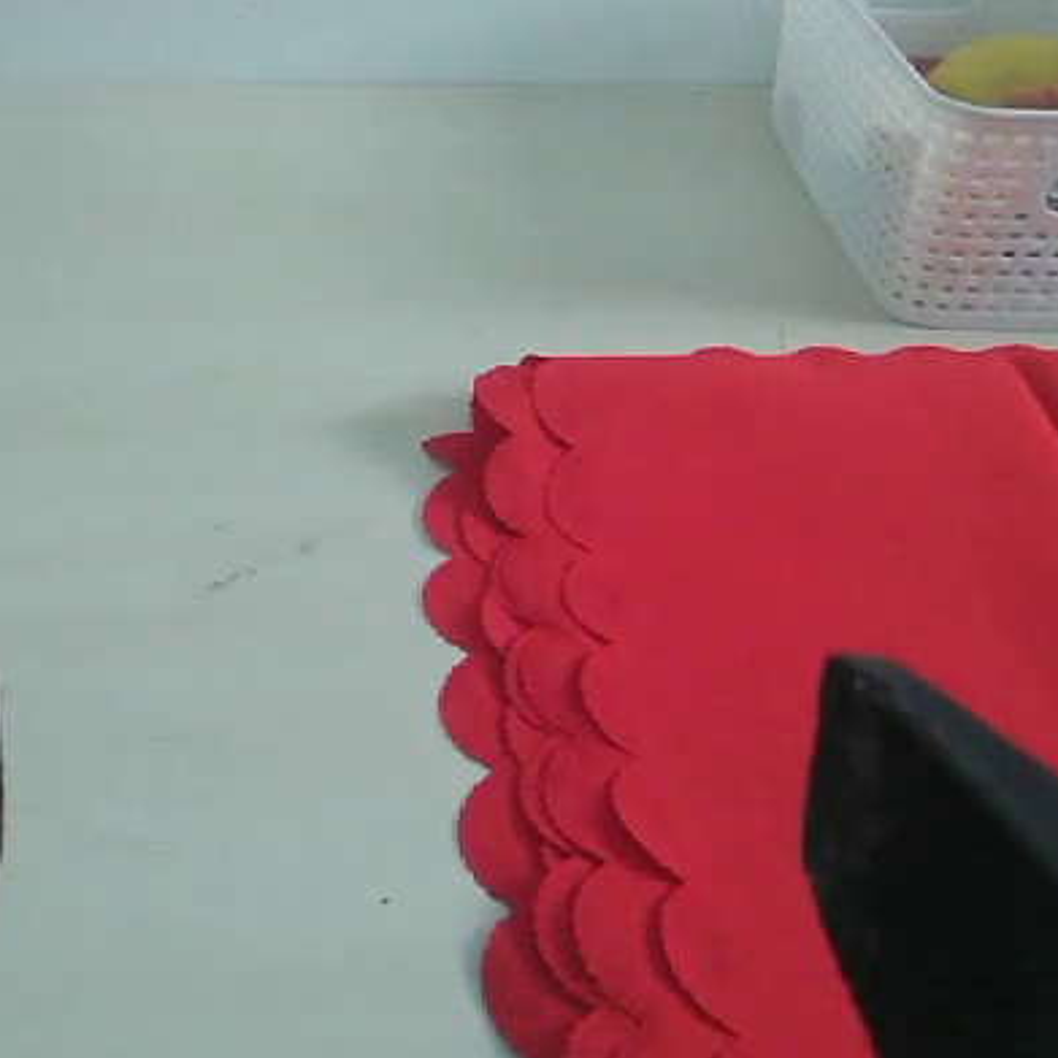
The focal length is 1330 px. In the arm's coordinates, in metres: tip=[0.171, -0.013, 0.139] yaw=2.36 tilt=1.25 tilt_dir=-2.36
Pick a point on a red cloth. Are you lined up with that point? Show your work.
Red cloth: at (1018, 520)
Going straight down, the gripper lands: below the picture
Gap right in the picture ≈ 0.171 m
Gap up in the picture ≈ 0.190 m
Picture right, in the arm's axes = (cos(yaw), sin(yaw)) = (cos(2.36), sin(2.36)) = (-0.710, 0.704)
Picture up, in the arm's axes = (-sin(yaw), cos(yaw)) = (-0.704, -0.710)
Move = gap right × picture right + gap up × picture up = 0.171 × (-0.710, 0.704) + 0.190 × (-0.704, -0.710) = (-0.255, -0.015) m
Goal = tip + move = (0.171, -0.013) + (-0.255, -0.015) = (-0.084, -0.028) m
Length of the move = √((-0.255)² + (-0.015)²) = 0.255 m
Lined up (within 0.02 m)? 0.255 ≥ 0.02, so no
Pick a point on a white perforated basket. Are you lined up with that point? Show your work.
White perforated basket: at (994, 220)
Going straight down, the gripper lands: below the picture
Gap right in the picture ≈ 0.196 m
Gap up in the picture ≈ 0.303 m
Picture right, in the arm's axes = (cos(yaw), sin(yaw)) = (cos(2.36), sin(2.36)) = (-0.710, 0.704)
Picture up, in the arm's axes = (-sin(yaw), cos(yaw)) = (-0.704, -0.710)
Move = gap right × picture right + gap up × picture up = 0.196 × (-0.710, 0.704) + 0.303 × (-0.704, -0.710) = (-0.352, -0.077) m
Goal = tip + move = (0.171, -0.013) + (-0.352, -0.077) = (-0.181, -0.090) m
Length of the move = √((-0.352)² + (-0.077)²) = 0.360 m
Lined up (within 0.02 m)? 0.360 ≥ 0.02, so no
